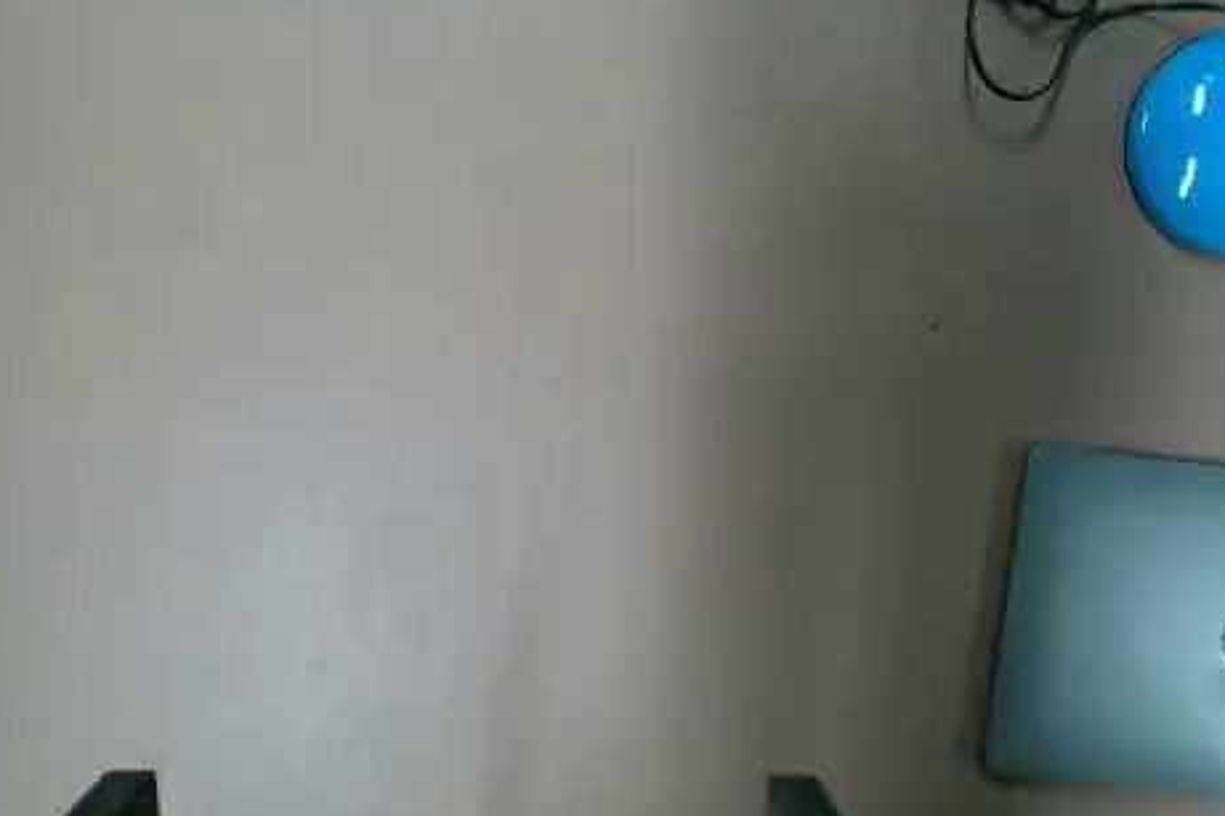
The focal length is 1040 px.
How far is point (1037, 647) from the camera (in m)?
0.655
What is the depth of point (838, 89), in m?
0.644
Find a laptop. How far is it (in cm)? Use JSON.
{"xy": [1183, 647], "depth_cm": 65.3}
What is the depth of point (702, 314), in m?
0.653
